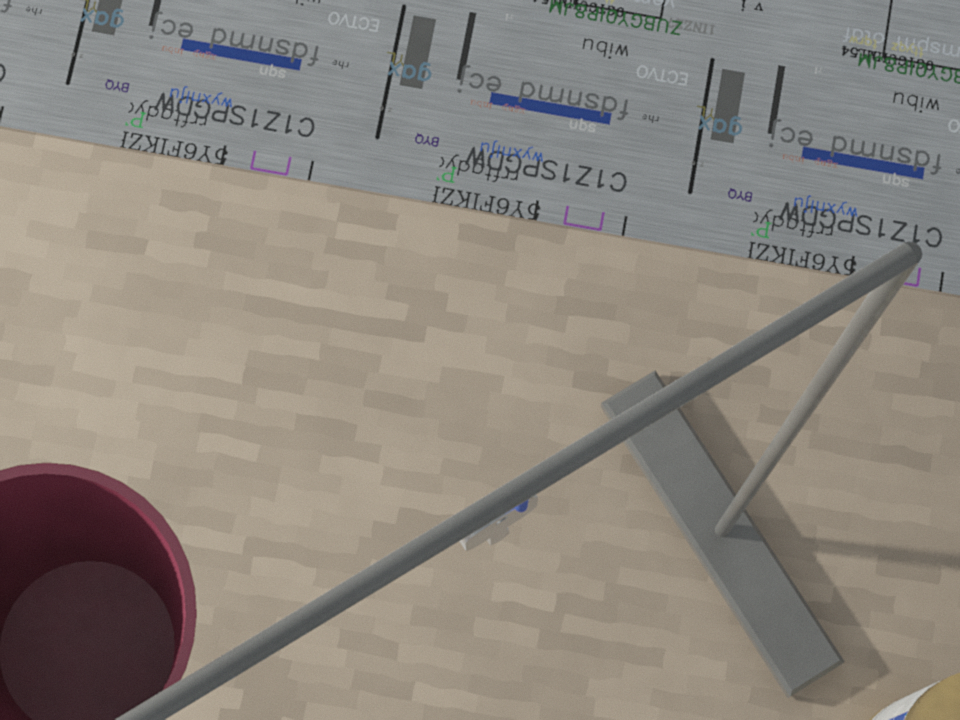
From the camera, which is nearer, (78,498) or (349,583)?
(349,583)

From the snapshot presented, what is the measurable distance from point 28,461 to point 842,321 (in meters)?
0.390

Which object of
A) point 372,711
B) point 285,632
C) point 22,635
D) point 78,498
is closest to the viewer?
point 285,632

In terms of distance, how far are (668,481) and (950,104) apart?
91.4 centimetres

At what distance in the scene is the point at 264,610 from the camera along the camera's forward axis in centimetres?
102.6

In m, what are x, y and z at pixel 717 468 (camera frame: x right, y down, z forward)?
(0.110, 0.050, 1.032)

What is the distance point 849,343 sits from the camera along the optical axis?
67.2 centimetres

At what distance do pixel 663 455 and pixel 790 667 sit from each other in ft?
0.369

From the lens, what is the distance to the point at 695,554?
103.1 centimetres

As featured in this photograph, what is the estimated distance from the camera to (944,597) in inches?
40.51

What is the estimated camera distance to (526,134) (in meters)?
1.840

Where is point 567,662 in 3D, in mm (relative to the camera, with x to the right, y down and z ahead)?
(40, 139, 1021)

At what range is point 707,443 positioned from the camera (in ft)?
3.430

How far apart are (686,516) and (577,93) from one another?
2.870ft

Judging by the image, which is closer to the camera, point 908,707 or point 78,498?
point 78,498

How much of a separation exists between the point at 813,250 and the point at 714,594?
32.68 inches

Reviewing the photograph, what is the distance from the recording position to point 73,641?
649 millimetres

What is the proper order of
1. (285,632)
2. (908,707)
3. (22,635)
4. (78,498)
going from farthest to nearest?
1. (908,707)
2. (22,635)
3. (78,498)
4. (285,632)

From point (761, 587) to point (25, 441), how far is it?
1.145ft

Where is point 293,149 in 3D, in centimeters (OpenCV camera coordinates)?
(-15.4, -17.4, 183.6)

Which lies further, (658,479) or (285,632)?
(658,479)

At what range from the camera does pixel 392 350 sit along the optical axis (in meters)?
1.055

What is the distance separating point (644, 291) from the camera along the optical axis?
1063mm
